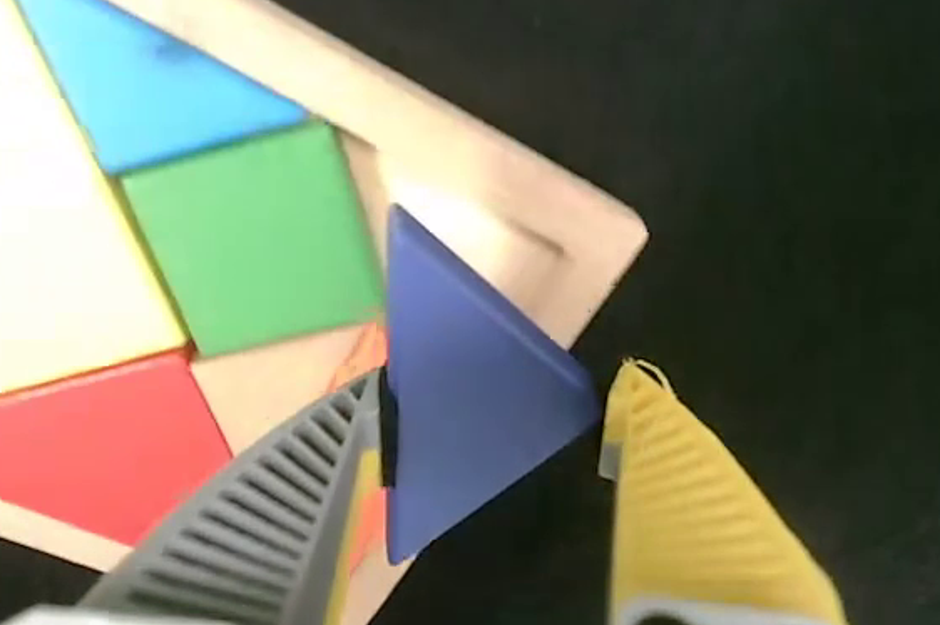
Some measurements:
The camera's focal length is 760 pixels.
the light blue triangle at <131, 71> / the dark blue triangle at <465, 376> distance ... 7.1 centimeters
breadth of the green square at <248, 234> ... 3.6 centimeters
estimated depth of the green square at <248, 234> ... 12.8 centimeters
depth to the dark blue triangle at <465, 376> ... 12.6 centimeters
